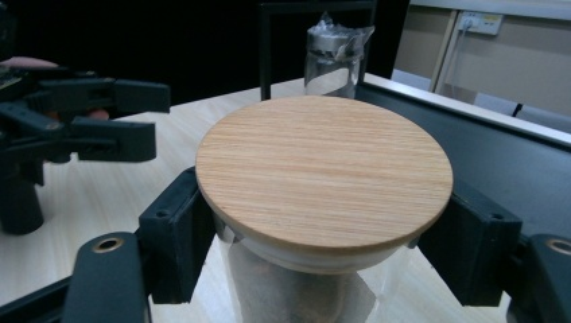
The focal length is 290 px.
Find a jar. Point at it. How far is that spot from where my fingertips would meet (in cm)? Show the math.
Where the fingertips would meet: pixel (308, 178), depth ~ 11.2 cm
Jar: pixel (323, 182), depth ~ 6.8 cm
Forward = object depth - fingertip depth = 6.8 - 11.2 = -4.4 cm
Right of the fingertips ~ 0.0 cm
Down from the fingertips ~ -0.2 cm
Straight-line distance = sqrt(forward**2 + right**2 + down**2) = sqrt((-4.4)**2 + 0.0**2 + (-0.2)**2) = 4.4 cm
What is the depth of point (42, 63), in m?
0.217
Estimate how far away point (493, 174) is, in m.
0.280
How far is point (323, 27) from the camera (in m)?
0.291
